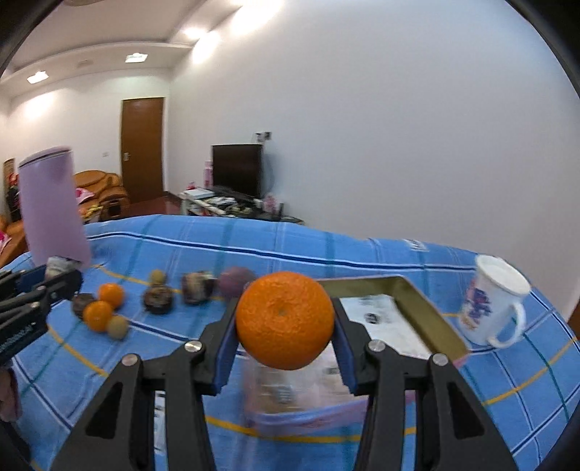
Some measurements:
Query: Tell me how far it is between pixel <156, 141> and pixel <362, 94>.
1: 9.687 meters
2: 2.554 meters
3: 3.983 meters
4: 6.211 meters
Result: 3
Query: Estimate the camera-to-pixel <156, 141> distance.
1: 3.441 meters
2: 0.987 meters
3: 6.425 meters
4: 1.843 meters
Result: 1
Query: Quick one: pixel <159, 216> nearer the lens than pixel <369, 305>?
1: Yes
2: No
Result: 2
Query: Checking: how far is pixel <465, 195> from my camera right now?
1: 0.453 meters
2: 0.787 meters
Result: 2
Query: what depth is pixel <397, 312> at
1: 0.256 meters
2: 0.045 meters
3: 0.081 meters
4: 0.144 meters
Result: 1
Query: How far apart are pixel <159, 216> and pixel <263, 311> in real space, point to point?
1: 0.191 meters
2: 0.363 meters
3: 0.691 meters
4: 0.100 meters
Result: 2
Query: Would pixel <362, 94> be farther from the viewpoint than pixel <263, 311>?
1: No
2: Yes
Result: 2
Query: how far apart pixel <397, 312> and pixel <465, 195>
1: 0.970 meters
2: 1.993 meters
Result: 1
